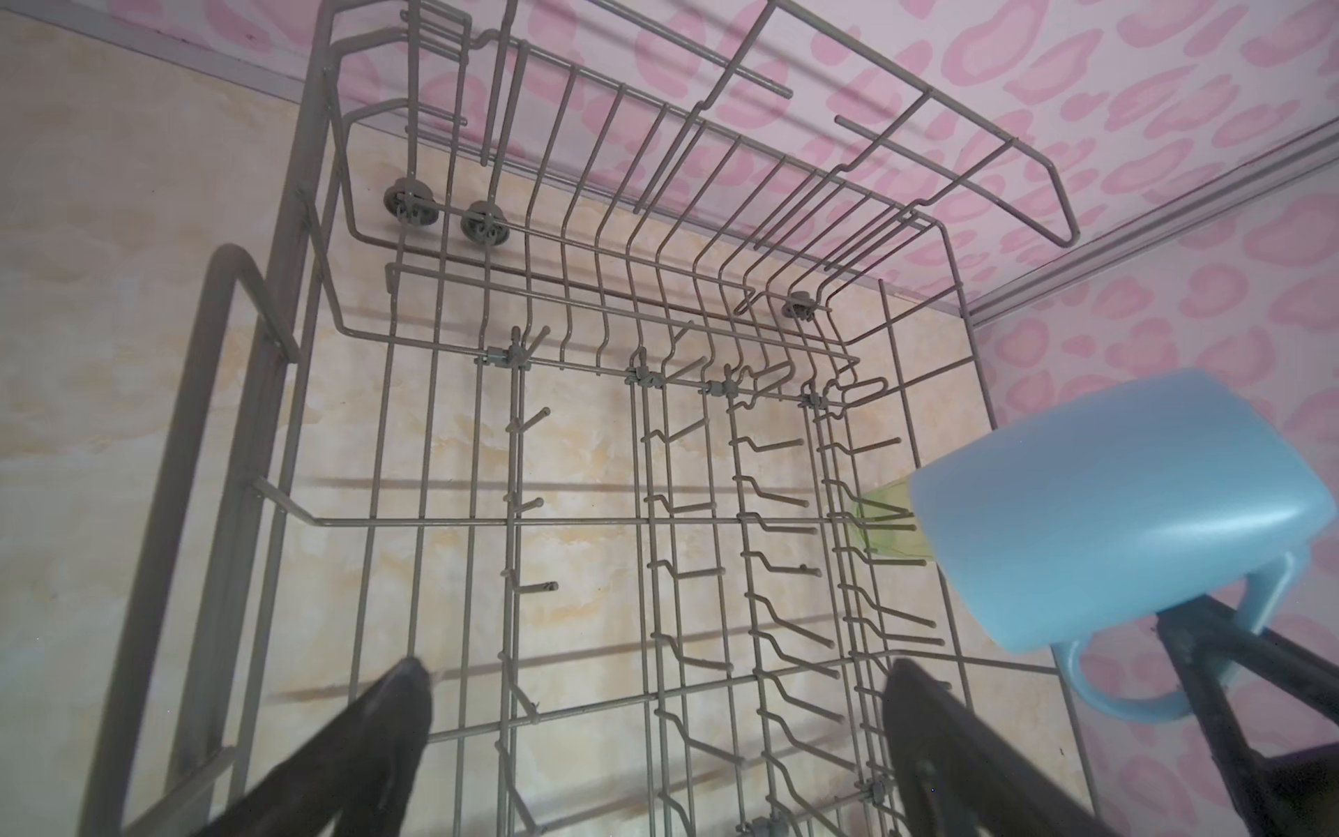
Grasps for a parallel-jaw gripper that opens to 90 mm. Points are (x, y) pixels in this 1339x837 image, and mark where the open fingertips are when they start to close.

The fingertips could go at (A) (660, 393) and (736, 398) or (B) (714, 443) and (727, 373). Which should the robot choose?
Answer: B

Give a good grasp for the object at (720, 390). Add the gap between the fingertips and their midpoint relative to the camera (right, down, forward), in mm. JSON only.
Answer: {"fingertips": [[698, 414], [713, 366]], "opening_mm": 52, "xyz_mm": [51, -25, 438]}

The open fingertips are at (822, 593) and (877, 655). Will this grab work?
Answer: Yes

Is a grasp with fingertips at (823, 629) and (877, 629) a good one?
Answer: Yes

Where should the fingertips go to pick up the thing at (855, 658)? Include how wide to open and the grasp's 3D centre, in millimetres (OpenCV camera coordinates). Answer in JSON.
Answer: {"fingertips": [[826, 620], [872, 638]], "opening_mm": 59, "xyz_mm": [184, 182, 433]}

